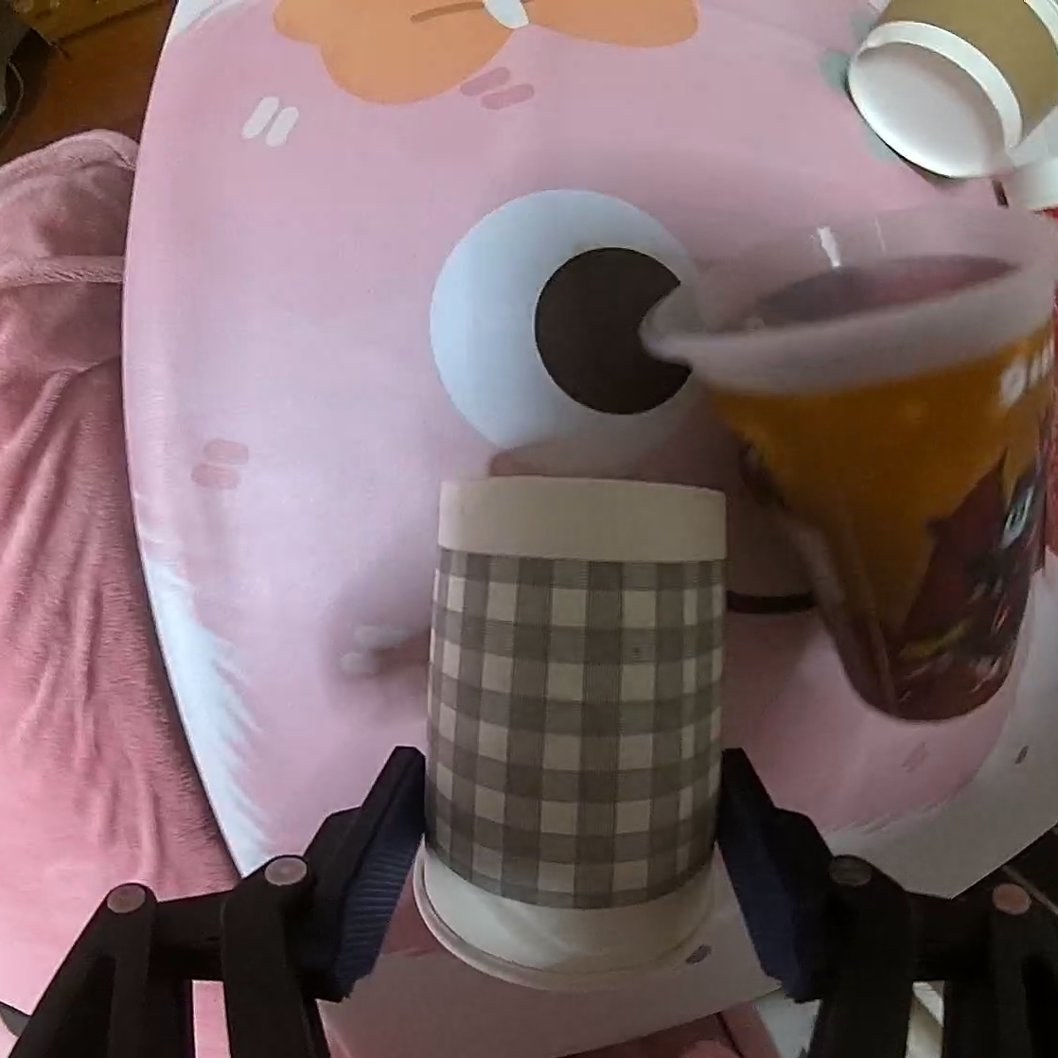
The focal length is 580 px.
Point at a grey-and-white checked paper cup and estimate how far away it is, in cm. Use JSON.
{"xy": [579, 701], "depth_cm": 9.0}
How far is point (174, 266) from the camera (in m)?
0.099
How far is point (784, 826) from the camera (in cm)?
9.0
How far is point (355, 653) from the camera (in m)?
0.143
